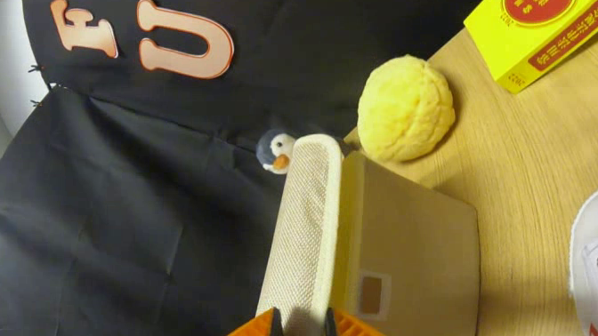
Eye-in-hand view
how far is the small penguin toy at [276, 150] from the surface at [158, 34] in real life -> 53.6 cm.
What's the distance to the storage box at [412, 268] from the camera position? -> 19.5 cm.
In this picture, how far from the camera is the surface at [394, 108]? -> 36.5 cm.
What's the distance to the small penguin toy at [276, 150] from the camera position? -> 59.0 cm.
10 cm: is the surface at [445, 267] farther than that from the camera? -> Yep.
